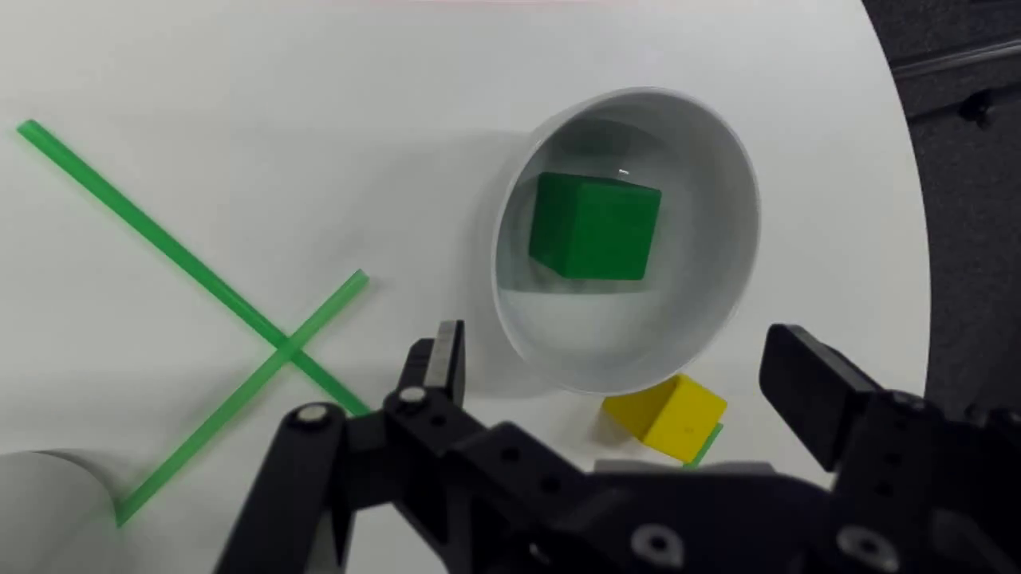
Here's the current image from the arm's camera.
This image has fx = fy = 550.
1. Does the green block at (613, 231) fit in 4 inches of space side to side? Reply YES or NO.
YES
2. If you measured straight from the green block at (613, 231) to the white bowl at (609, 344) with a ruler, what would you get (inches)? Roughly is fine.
4
